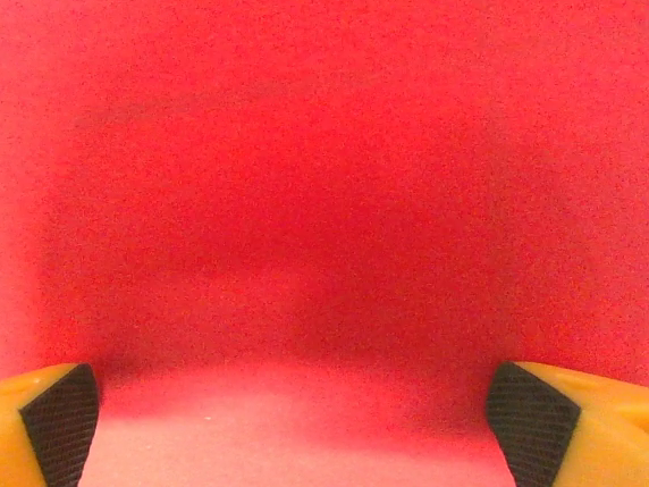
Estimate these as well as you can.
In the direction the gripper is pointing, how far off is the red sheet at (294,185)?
That'd be 1.2 centimetres.
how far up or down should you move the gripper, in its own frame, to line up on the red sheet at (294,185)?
Shift 4.0 centimetres up.
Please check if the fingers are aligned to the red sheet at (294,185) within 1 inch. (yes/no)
no
